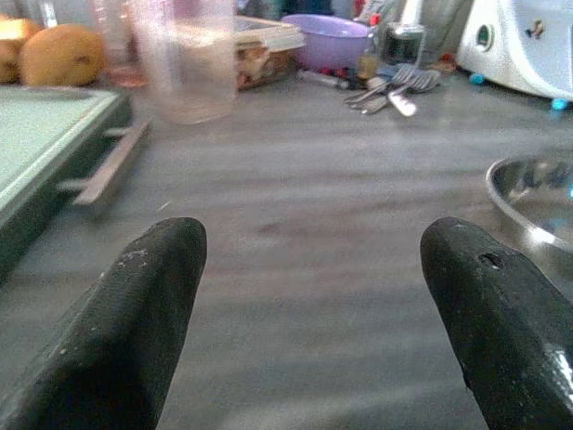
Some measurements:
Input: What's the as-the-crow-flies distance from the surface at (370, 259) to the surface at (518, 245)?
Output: 9.2 centimetres
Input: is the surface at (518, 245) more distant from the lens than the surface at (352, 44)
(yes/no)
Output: no
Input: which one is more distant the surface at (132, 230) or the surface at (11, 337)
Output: the surface at (132, 230)
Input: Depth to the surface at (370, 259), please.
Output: 20.8 centimetres
